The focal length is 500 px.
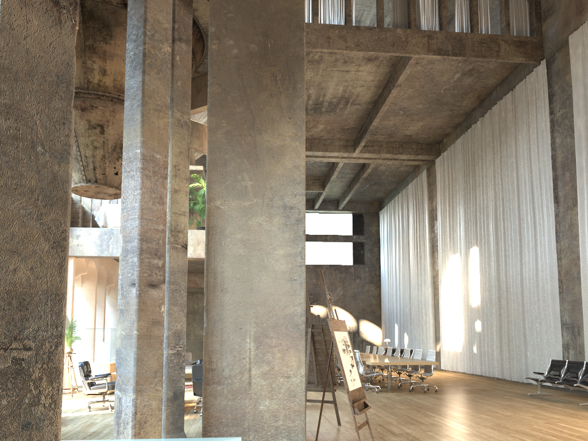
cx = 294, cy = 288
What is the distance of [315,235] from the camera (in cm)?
2981

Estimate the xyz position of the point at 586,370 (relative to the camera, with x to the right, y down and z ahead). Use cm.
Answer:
(609, 170, 1050)

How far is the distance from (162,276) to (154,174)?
3.19 feet

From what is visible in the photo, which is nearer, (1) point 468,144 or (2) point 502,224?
(2) point 502,224

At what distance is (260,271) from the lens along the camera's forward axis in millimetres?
5485

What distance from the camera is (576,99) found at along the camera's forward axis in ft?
39.6

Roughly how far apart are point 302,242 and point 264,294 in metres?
0.71

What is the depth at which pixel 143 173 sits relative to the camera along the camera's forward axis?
4708mm

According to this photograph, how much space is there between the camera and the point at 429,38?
13435mm

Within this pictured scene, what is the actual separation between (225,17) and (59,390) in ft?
16.8

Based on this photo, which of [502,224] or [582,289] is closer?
[582,289]

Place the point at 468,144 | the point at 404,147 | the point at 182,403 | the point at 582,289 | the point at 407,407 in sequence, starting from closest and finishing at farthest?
the point at 182,403 < the point at 407,407 < the point at 582,289 < the point at 468,144 < the point at 404,147

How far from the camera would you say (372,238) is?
30.1 m

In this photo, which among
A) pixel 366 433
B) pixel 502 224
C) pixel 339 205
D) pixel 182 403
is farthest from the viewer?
pixel 339 205

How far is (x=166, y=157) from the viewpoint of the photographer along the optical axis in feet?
16.2

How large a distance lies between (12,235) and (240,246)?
3.68 m

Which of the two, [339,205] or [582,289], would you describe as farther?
[339,205]

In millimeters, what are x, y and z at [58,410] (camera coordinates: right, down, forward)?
(-905, 467, 1938)

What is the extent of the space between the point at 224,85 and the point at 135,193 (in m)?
1.82

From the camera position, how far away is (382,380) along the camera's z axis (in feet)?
50.9

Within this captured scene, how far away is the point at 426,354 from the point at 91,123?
689 inches

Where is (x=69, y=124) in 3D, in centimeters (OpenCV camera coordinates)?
(-91, -67, 204)

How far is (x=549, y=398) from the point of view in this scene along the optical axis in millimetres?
11024
